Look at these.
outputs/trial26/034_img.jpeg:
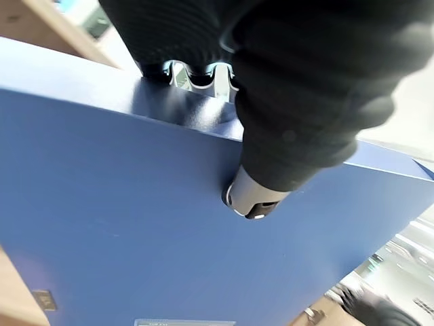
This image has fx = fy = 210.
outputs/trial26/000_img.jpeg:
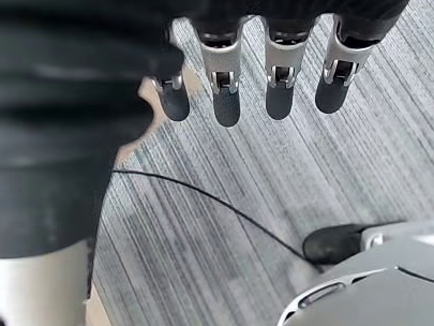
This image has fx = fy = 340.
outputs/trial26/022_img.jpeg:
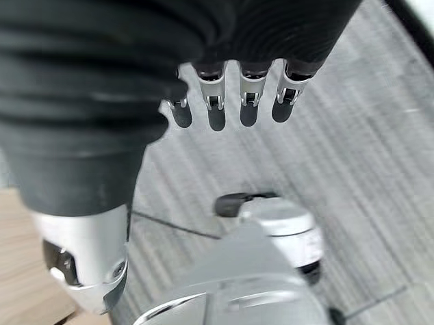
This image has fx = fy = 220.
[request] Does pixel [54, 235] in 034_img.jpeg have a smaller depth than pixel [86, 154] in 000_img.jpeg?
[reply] no
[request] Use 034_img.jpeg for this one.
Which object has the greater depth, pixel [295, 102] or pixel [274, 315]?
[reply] pixel [274, 315]
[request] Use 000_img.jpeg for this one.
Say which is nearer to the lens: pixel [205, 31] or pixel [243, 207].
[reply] pixel [205, 31]
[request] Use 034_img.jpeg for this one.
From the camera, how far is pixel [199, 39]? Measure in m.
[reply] 0.06
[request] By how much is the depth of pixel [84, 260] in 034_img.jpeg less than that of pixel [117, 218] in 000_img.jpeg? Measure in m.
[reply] 0.49
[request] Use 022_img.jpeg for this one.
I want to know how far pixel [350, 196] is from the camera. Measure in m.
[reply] 0.53
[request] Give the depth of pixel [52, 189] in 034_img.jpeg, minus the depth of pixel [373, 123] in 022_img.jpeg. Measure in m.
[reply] -0.44
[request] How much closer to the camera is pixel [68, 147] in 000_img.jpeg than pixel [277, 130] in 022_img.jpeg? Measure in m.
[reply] 0.51
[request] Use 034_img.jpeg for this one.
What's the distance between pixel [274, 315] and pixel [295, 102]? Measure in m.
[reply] 0.28
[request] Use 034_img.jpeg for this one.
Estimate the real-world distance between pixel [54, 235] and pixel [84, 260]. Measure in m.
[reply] 0.03
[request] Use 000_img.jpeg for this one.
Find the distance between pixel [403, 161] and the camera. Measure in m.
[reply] 0.53
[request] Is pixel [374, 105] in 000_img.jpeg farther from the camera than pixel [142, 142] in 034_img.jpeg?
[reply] yes
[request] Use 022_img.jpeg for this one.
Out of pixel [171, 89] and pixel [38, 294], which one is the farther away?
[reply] pixel [38, 294]
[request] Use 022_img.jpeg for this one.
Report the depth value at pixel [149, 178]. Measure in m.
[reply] 0.60
